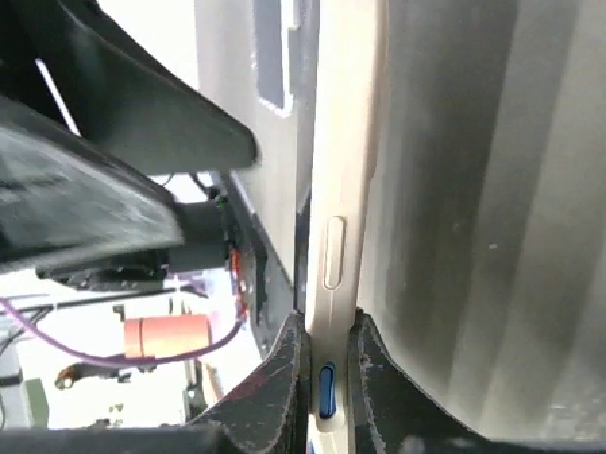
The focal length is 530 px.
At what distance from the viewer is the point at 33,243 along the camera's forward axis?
16.9 centimetres

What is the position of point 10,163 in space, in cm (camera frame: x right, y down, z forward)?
(-8.2, -1.8, 15.6)

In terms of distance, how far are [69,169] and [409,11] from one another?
0.11m

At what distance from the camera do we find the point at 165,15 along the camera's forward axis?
0.68m

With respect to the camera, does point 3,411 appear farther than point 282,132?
Yes

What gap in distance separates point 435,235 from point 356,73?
80mm

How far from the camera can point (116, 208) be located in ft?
0.50

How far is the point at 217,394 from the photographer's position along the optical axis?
81.2 cm

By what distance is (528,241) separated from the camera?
0.12m

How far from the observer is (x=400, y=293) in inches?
7.52

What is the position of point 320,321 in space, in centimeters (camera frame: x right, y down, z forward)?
(0.4, 2.1, 11.9)

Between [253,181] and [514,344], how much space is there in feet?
1.05

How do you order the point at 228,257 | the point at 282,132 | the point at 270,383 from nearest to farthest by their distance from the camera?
1. the point at 270,383
2. the point at 282,132
3. the point at 228,257

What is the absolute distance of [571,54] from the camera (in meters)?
0.10

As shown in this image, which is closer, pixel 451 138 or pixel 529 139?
pixel 529 139

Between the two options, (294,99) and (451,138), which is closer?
(451,138)

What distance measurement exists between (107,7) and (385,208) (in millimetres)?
586

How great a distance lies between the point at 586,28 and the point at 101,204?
12.8cm

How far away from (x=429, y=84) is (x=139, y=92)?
0.11 m

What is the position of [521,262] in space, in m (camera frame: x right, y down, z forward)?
(0.053, 0.008, 0.124)

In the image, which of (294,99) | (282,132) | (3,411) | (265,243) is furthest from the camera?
(3,411)

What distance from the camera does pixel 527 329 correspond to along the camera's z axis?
12.4 centimetres

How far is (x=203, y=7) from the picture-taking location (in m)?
0.56
